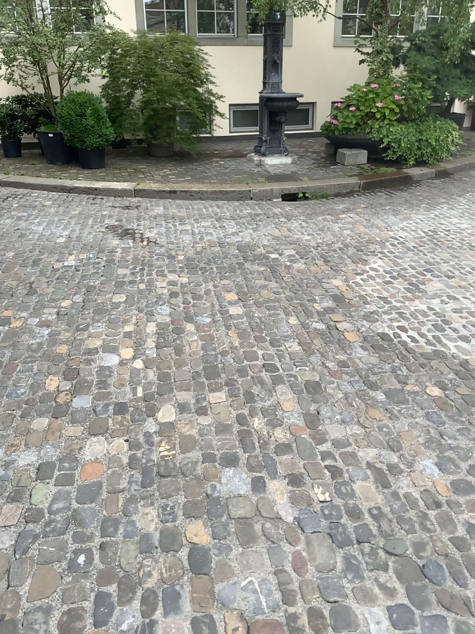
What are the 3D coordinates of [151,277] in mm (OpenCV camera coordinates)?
(-677, -258, 4164)

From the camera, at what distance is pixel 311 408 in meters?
2.62

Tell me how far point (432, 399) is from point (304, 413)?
2.22ft

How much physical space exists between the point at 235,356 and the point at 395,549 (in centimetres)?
148

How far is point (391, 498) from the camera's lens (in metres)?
2.07

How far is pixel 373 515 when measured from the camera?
1991mm

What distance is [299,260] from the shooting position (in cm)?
463

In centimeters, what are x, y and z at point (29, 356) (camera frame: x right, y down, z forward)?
(-118, 27, 300)

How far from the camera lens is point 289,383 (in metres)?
2.83

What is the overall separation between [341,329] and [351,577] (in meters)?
1.84

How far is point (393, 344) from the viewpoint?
10.5 feet

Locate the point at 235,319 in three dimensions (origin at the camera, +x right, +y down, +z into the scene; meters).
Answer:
(-0.01, 0.06, 3.53)

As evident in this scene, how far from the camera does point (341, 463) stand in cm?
225

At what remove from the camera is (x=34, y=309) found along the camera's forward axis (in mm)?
3576

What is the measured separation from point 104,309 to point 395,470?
7.24 ft

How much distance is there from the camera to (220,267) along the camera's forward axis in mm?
4426
